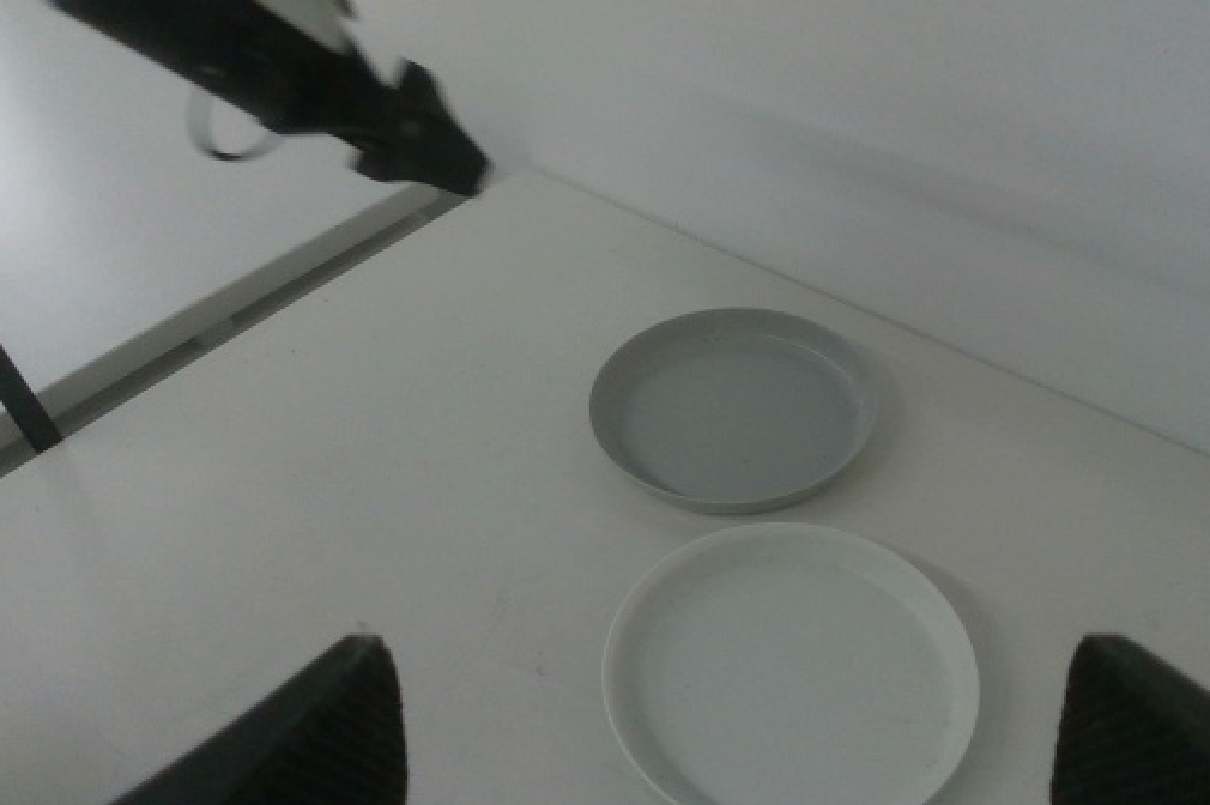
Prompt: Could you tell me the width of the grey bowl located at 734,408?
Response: Around 7.3 inches, I'd say.

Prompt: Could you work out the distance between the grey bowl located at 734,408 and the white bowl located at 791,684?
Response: 8.6 inches or so.

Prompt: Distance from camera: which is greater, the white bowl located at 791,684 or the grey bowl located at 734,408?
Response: The grey bowl, by depth.

